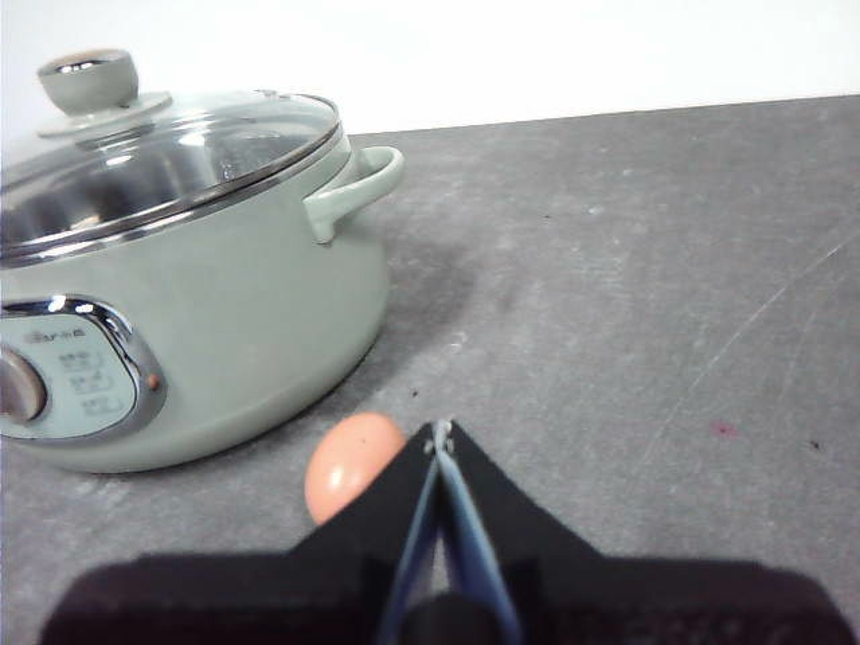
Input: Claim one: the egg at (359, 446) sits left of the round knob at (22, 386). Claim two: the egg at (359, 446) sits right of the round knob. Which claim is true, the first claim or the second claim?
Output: The second claim.
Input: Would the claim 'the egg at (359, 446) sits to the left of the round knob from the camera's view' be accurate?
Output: No.
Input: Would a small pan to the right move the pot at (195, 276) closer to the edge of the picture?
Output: Yes.
